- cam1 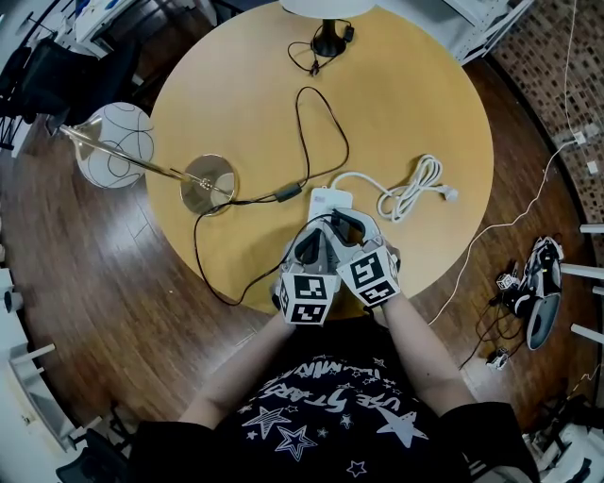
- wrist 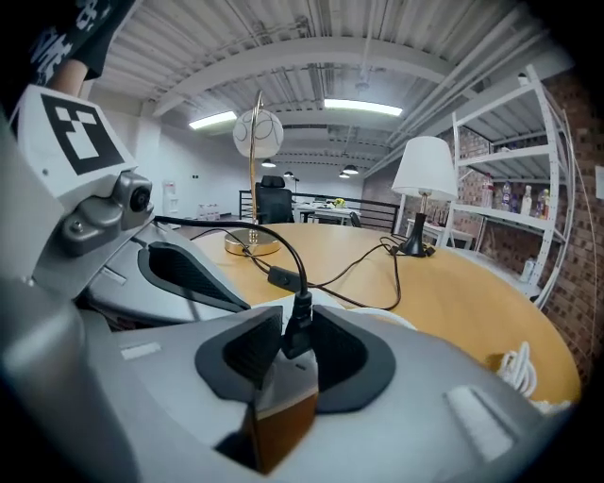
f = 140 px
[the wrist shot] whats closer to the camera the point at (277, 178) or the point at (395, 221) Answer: The closer one is the point at (277, 178).
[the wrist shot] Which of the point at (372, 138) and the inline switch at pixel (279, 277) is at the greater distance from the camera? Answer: The point at (372, 138), it's more distant.
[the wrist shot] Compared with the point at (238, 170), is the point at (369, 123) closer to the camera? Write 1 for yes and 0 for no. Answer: 1
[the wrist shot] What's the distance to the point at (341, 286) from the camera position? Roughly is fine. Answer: The point at (341, 286) sits about 22 centimeters away.
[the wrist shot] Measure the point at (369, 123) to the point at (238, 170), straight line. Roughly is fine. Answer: They're about 443 centimeters apart.
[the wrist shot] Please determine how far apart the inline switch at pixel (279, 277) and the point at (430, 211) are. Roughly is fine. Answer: approx 269 centimeters
